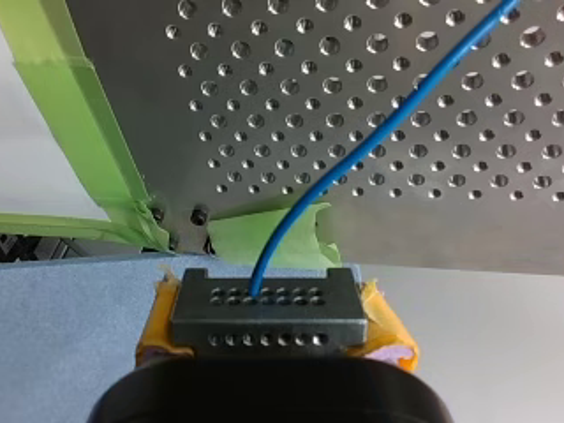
the spot at (231, 235) vs the perforated table at (499, 106) farther ... the spot at (231, 235)
the spot at (526, 168) z distance from camera ... 27.3 centimeters
3D dist the spot at (526, 168) to the spot at (372, 23) ... 11.2 centimeters
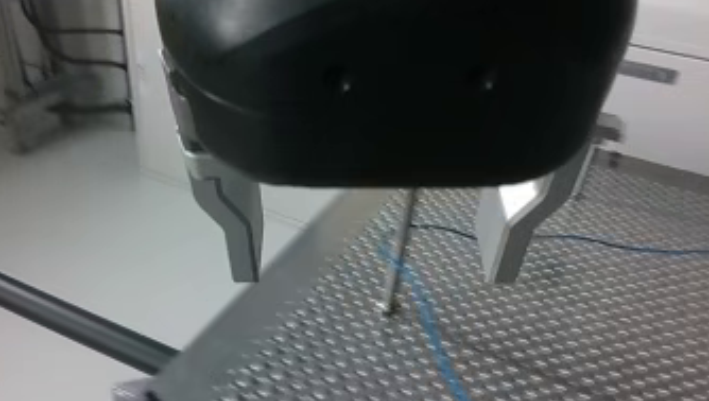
the spot at (646, 338) vs the spot at (37, 357) farther ... the spot at (37, 357)
the spot at (198, 268) z distance from camera ... 167.1 centimeters
3D dist the spot at (251, 389) to the thin post at (395, 253) ... 16.9 centimeters
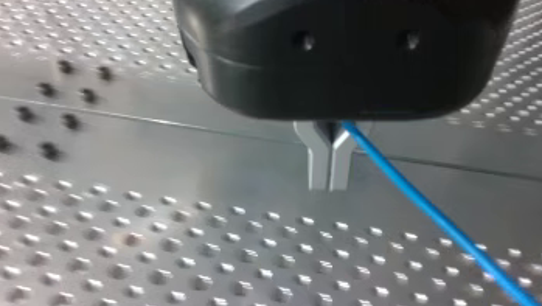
the spot at (243, 294) vs the spot at (219, 112) farther ... the spot at (219, 112)
the spot at (253, 294) z distance from camera ... 23.3 centimeters
3D dist the spot at (125, 218) to the spot at (219, 112) ... 11.1 centimeters
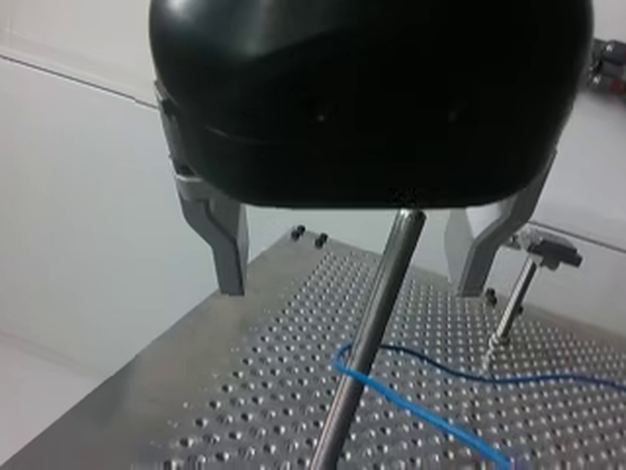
the upright post at (372, 324) vs the spot at (180, 261) farther ... the spot at (180, 261)
the spot at (132, 44) z distance from camera ... 136.1 centimeters
3D dist the upright post at (372, 324) to the spot at (132, 44) ... 127.9 centimeters
